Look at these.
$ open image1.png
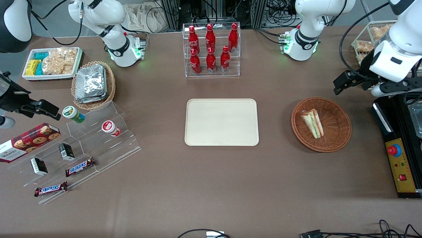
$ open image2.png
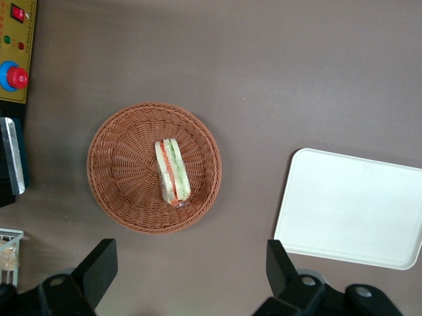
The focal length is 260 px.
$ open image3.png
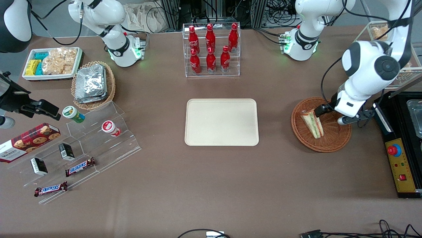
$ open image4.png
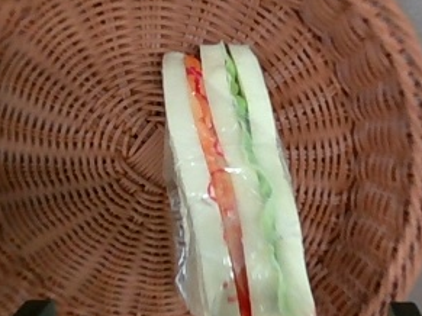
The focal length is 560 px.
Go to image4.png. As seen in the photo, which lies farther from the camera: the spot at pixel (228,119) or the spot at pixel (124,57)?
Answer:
the spot at pixel (124,57)
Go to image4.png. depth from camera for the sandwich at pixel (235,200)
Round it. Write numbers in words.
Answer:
ten inches
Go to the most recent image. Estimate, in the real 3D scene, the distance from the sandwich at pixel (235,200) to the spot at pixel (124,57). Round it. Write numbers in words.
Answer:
five inches
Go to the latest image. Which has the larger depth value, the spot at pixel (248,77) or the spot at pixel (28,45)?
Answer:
the spot at pixel (28,45)
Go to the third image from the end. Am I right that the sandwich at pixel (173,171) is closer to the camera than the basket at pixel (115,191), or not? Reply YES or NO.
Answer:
YES
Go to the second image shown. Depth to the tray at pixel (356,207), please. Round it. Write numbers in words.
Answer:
twenty-five inches
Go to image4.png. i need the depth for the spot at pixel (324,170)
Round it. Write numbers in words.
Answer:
twelve inches
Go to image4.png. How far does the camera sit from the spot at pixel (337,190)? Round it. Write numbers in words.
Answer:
thirteen inches
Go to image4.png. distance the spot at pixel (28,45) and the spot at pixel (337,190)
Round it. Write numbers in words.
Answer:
eight inches
